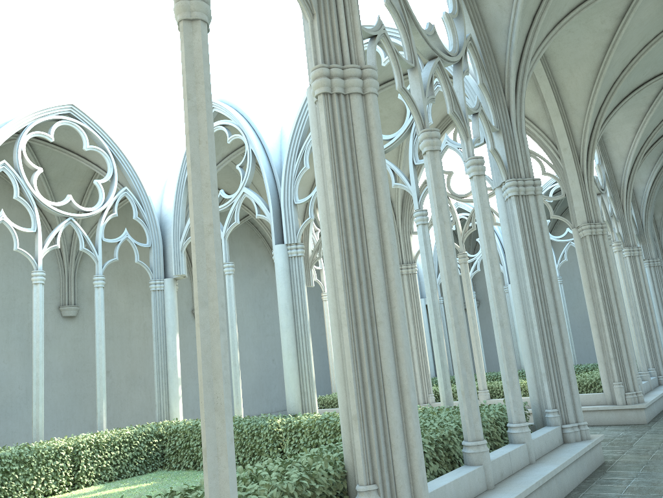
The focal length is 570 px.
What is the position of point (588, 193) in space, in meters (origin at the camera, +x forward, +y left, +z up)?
(12.31, -5.50, 1.19)

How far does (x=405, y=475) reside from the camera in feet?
13.6

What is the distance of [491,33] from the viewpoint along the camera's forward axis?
28.3 feet

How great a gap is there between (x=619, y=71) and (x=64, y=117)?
38.8ft

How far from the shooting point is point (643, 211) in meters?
18.7

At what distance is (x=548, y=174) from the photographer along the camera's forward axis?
513 inches

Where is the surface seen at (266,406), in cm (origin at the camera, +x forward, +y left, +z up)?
(2116, 240, -581)

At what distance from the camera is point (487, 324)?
26.5m

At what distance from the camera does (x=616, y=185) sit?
52.7ft

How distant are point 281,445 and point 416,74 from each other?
6.40m

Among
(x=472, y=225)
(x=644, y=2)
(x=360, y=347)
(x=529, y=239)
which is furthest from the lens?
(x=472, y=225)

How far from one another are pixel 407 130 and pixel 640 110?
857 cm

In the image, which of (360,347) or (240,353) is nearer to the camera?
(360,347)

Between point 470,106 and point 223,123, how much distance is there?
5.74 meters

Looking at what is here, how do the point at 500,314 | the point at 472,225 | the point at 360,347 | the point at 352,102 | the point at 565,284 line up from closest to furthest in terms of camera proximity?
the point at 360,347
the point at 352,102
the point at 500,314
the point at 472,225
the point at 565,284

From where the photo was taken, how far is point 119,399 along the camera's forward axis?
54.1 ft

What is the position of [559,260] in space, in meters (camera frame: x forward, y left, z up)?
(20.80, -8.24, -0.43)

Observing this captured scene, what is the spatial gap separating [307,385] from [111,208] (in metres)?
9.26

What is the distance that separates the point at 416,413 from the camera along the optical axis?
14.0ft

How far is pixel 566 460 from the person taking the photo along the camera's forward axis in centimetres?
651

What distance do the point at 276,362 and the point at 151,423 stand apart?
1039 centimetres

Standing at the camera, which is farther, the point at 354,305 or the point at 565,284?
the point at 565,284

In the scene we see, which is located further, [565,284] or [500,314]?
[565,284]
